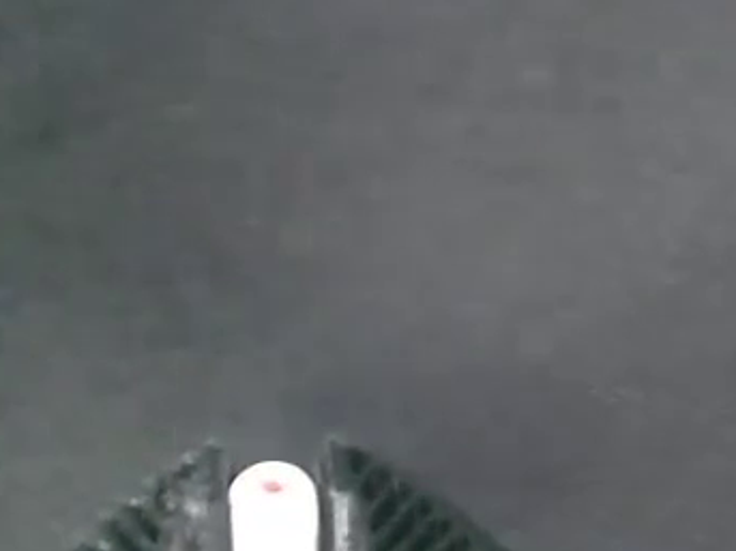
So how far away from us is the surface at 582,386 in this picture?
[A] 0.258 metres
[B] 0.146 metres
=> [B]
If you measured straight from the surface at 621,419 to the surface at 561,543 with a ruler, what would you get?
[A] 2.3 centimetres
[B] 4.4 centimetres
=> [A]
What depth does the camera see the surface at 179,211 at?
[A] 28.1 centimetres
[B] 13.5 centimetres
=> [B]
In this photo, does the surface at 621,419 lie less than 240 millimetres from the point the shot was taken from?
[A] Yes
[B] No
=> [A]
